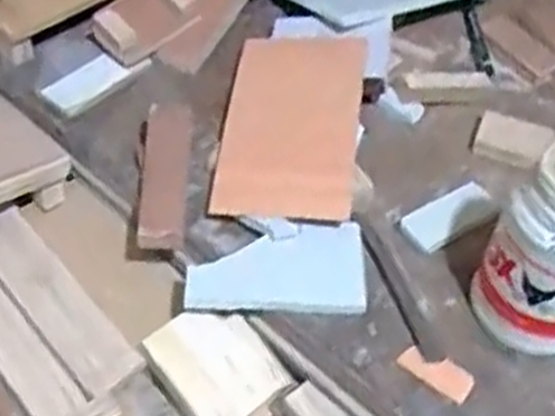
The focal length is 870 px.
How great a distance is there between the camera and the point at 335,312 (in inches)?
22.52

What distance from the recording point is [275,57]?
685mm

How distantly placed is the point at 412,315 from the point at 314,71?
20.7 centimetres

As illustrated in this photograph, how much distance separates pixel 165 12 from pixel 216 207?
0.622 ft

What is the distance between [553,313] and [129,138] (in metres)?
0.325

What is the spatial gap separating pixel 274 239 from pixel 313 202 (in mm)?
38

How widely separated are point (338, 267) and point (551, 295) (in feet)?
0.463

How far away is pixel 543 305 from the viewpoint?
523 mm

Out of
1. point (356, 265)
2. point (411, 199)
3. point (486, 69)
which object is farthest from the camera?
point (486, 69)

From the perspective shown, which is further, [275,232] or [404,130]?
[404,130]

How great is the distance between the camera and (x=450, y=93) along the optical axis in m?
0.718

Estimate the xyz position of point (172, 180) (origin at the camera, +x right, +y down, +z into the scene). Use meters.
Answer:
(-0.075, -0.020, 0.616)

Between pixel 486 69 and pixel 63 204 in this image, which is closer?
pixel 63 204

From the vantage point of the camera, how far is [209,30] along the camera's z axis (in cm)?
71.8

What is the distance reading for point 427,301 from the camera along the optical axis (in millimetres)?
584

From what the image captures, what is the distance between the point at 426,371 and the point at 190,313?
0.156 m

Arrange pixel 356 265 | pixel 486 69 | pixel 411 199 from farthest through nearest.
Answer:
pixel 486 69 → pixel 411 199 → pixel 356 265

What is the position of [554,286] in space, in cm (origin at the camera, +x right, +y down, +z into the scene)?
(16.2, 4.6, 50.9)

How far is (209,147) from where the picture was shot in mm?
650

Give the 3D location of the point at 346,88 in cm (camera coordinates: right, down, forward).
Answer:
(5.2, -9.0, 65.3)

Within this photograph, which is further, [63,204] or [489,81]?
[489,81]

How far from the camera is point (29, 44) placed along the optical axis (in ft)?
2.283

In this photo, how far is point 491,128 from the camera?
690 mm
